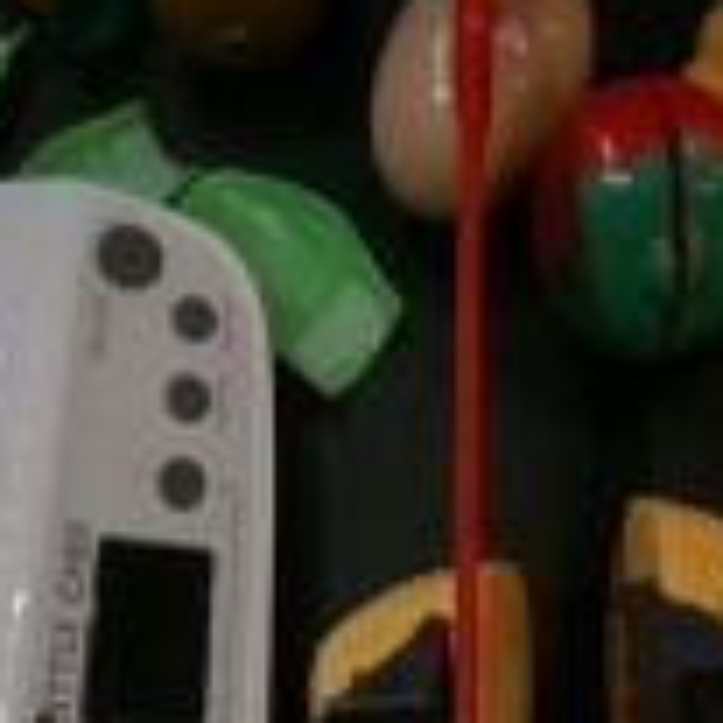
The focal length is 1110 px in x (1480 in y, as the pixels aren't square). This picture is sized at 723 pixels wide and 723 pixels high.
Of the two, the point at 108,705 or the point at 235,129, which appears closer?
the point at 108,705

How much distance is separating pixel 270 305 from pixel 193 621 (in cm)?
7.5

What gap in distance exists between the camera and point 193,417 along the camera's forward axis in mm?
240

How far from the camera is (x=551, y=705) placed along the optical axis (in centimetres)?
23.1

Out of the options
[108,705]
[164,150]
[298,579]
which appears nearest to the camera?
[108,705]

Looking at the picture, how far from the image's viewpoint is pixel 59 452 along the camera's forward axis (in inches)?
8.92

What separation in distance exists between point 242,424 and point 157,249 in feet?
0.123

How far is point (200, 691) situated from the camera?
0.212 meters

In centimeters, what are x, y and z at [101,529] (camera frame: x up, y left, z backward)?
(-2.5, 5.0, -22.2)

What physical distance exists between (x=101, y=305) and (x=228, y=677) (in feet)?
0.227

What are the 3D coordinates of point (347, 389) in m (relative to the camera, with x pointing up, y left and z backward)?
(-0.005, 0.003, -0.272)

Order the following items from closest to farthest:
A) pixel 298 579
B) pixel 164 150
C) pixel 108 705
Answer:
pixel 108 705 < pixel 298 579 < pixel 164 150

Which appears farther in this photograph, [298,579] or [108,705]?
[298,579]

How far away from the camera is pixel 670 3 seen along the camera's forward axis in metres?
0.323

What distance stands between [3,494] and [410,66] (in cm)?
12.2

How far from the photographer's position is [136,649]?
0.698ft

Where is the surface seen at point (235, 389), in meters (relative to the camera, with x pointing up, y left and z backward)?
(-0.005, 0.027, -0.247)

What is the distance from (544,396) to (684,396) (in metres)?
0.034

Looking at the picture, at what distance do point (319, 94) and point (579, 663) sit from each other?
146 millimetres

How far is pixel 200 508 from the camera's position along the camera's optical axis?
0.231m

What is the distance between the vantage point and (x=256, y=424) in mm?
245

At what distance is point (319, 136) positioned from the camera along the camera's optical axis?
31.0cm
